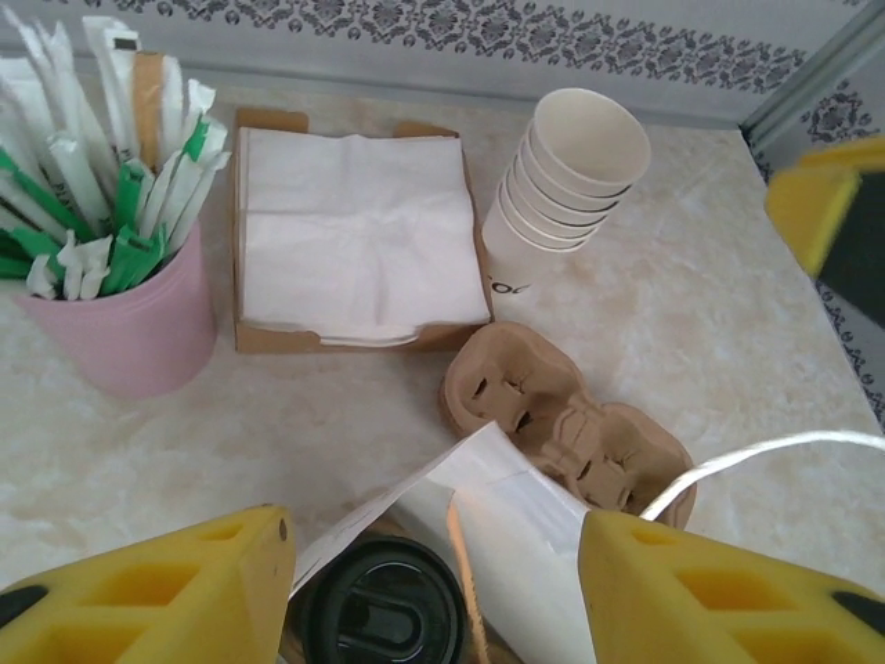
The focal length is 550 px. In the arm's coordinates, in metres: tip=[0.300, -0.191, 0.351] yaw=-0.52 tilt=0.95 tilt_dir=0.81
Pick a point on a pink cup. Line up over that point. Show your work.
Pink cup: at (140, 342)
Going straight down, the gripper lands at: (285, 582)
Gap right in the picture ≈ -0.110 m
Gap up in the picture ≈ 0.130 m
Picture right, in the arm's axes = (cos(yaw), sin(yaw)) = (cos(-0.52), sin(-0.52)) = (0.868, -0.497)
Picture up, in the arm's axes = (-sin(yaw), cos(yaw)) = (0.497, 0.868)
Move = gap right * picture right + gap up * picture up = -0.110 * (0.868, -0.497) + 0.130 * (0.497, 0.868) = (-0.031, 0.168) m
Goal = tip + move = (0.300, -0.191) + (-0.031, 0.168) = (0.269, -0.023) m
Length of the move = sqrt((-0.031)^2 + 0.168^2) = 0.171 m
Lined up already (within 0.02 m)? 0.171 >= 0.02, so no
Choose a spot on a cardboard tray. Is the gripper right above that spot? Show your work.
Cardboard tray: at (437, 338)
Going straight down, the gripper lands at: (285, 582)
Gap right in the picture ≈ 0.098 m
Gap up in the picture ≈ 0.190 m
Picture right, in the arm's axes = (cos(yaw), sin(yaw)) = (cos(-0.52), sin(-0.52)) = (0.868, -0.497)
Picture up, in the arm's axes = (-sin(yaw), cos(yaw)) = (0.497, 0.868)
Move = gap right * picture right + gap up * picture up = 0.098 * (0.868, -0.497) + 0.190 * (0.497, 0.868) = (0.179, 0.116) m
Goal = tip + move = (0.300, -0.191) + (0.179, 0.116) = (0.479, -0.075) m
Length of the move = sqrt(0.179^2 + 0.116^2) = 0.213 m
Lined up (within 0.02 m)? 0.213 >= 0.02, so no
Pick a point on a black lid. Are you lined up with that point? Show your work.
Black lid: at (385, 605)
Going straight down, the gripper lands at: (285, 582)
Gap right in the picture ≈ 0.041 m
Gap up in the picture ≈ -0.012 m
Picture right, in the arm's axes = (cos(yaw), sin(yaw)) = (cos(-0.52), sin(-0.52)) = (0.868, -0.497)
Picture up, in the arm's axes = (-sin(yaw), cos(yaw)) = (0.497, 0.868)
Move = gap right * picture right + gap up * picture up = 0.041 * (0.868, -0.497) + (-0.012) * (0.497, 0.868) = (0.030, -0.031) m
Goal = tip + move = (0.300, -0.191) + (0.030, -0.031) = (0.330, -0.222) m
Length of the move = sqrt(0.030^2 + (-0.031)^2) = 0.043 m
Lined up (within 0.02 m)? 0.043 >= 0.02, so no
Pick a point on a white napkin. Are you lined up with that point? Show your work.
White napkin: at (361, 255)
Going straight down, the gripper lands at: (285, 582)
Gap right in the picture ≈ 0.028 m
Gap up in the picture ≈ 0.250 m
Picture right, in the arm's axes = (cos(yaw), sin(yaw)) = (cos(-0.52), sin(-0.52)) = (0.868, -0.497)
Picture up, in the arm's axes = (-sin(yaw), cos(yaw)) = (0.497, 0.868)
Move = gap right * picture right + gap up * picture up = 0.028 * (0.868, -0.497) + 0.250 * (0.497, 0.868) = (0.149, 0.203) m
Goal = tip + move = (0.300, -0.191) + (0.149, 0.203) = (0.449, 0.012) m
Length of the move = sqrt(0.149^2 + 0.203^2) = 0.252 m
Lined up (within 0.02 m)? 0.252 >= 0.02, so no
